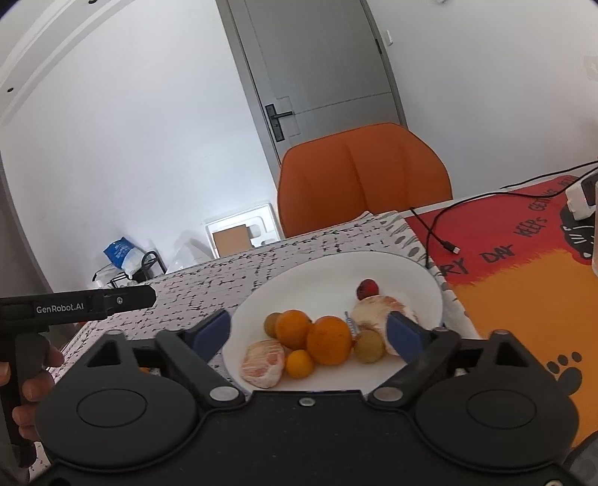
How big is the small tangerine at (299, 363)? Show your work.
Actual span: about 2.4 cm
Edge pixels: (286, 373), (310, 357)
Span in the image = sqrt((310 - 286)^2 + (373 - 357)^2) = 29 px
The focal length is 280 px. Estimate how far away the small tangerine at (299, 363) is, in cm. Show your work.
Distance from the camera = focal length * actual span / span in the image = 280 * 2.4 / 29 = 23.2 cm
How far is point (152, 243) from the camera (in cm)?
187.1
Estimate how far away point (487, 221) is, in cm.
37.8
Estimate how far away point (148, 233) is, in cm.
184.0
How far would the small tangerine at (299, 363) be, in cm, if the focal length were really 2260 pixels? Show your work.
Distance from the camera = focal length * actual span / span in the image = 2260 * 2.4 / 29 = 187.0 cm
